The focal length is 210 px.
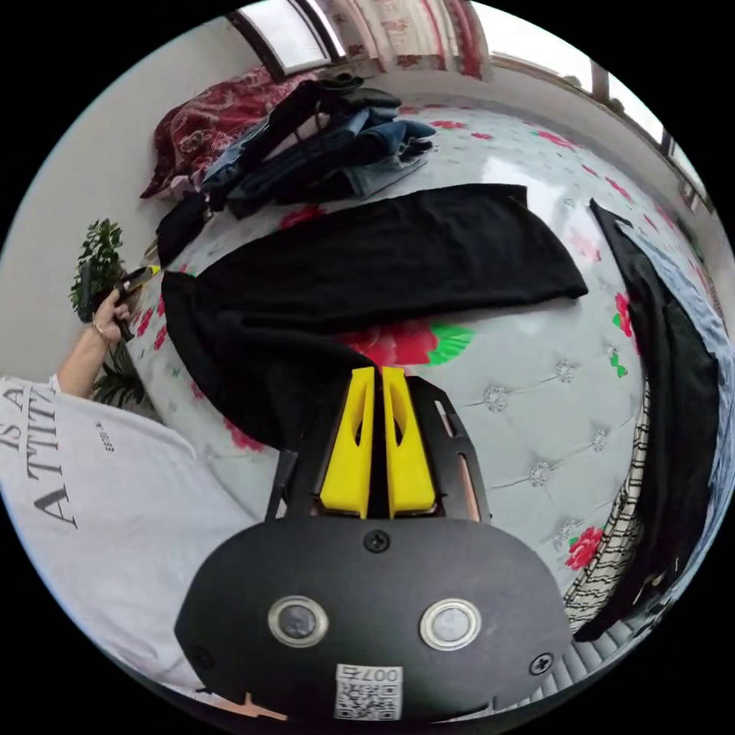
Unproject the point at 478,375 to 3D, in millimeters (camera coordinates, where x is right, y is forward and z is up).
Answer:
(143, 260, 0)

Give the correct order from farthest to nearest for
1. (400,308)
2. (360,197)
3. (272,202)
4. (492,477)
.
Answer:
(272,202) → (360,197) → (400,308) → (492,477)

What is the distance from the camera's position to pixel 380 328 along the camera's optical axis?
1.002 feet

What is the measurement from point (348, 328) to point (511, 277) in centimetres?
26.6

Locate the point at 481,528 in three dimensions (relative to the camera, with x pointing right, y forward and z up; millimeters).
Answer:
(30, 44, -41)

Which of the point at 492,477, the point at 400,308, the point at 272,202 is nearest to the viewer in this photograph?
the point at 492,477

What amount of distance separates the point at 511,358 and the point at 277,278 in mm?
420

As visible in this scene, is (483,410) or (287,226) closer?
(483,410)

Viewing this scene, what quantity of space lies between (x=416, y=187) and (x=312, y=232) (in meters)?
0.26

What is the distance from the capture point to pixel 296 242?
1.233 feet

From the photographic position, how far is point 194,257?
535 mm

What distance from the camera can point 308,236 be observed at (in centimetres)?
37.3

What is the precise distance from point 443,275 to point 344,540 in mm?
344

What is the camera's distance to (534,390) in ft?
0.78

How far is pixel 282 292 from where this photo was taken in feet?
1.17

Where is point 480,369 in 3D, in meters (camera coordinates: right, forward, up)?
(0.146, 0.261, 0.008)

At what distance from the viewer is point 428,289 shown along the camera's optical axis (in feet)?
0.99

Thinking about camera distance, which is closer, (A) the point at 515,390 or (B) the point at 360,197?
(A) the point at 515,390

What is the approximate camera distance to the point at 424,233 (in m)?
0.33

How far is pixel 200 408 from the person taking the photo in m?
0.35

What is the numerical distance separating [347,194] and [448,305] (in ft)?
1.23

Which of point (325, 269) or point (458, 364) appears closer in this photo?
point (458, 364)

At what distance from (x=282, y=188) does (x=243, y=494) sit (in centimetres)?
66.5
